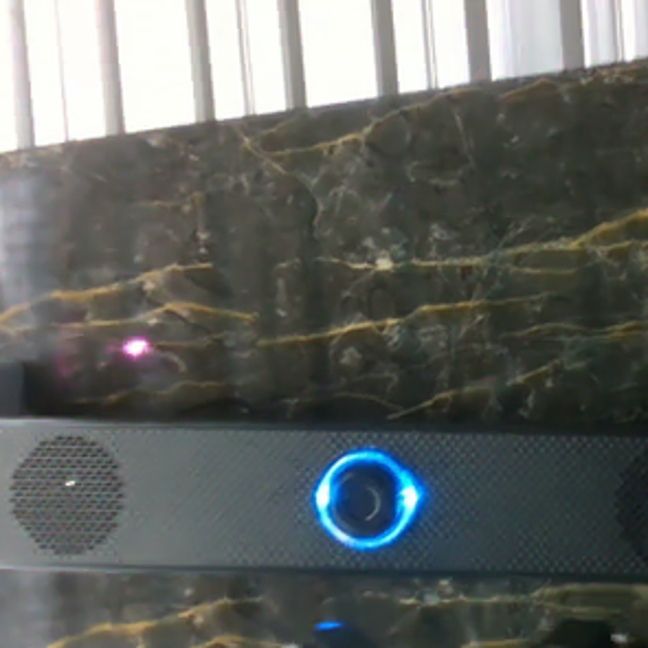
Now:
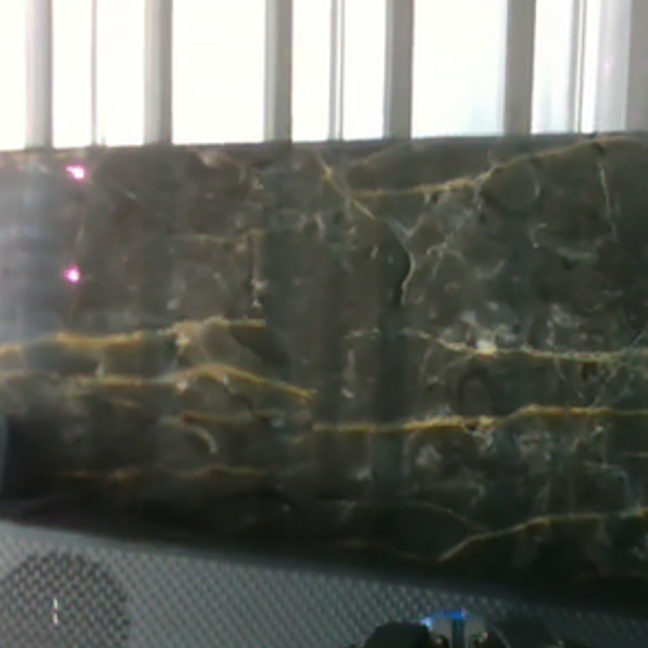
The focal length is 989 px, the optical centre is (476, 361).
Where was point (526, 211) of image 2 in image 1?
[402, 154]
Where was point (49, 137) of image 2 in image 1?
[32, 139]
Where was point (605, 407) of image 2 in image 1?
[482, 299]
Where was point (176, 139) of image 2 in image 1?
[129, 129]
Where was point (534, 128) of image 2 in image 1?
[401, 89]
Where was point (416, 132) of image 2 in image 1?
[310, 103]
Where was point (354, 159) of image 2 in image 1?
[265, 129]
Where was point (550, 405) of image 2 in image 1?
[439, 303]
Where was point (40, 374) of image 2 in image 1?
[44, 325]
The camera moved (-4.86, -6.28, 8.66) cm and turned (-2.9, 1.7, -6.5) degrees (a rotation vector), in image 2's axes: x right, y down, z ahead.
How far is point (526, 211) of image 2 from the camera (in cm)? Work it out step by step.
In image 1: (402, 154)
Lens distortion: small
With the camera's turn undone = (402, 154) rotated by (2.9, -1.7, 6.5) degrees = (399, 92)
Parallax in x = 399 - 526 = -127 px
Pixels from centre = 399 - 476 = -77 px
Depth = (focal length * move right - pixels from centre * move ahead) / parallax = (989 * (-4.86) - (-77) * 8.66) / (-127) = (-4806.54 - (-666.82)) / (-127) = -4139.72 / (-127) = 32.6 cm
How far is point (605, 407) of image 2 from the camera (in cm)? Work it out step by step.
In image 1: (482, 299)
Lens distortion: small
With the camera's turn undone = (482, 299) rotated by (2.9, -1.7, 6.5) degrees = (463, 248)
Parallax in y = 248 - 407 = -159 px
Pixels from centre = 248 - 361 = -113 px
Depth = (focal length * move down - pixels from centre * move ahead) / parallax = (989 * (-6.28) - (-113) * 8.66) / (-159) = (-6210.92 - (-978.58)) / (-159) = -5232.34 / (-159) = 32.9 cm
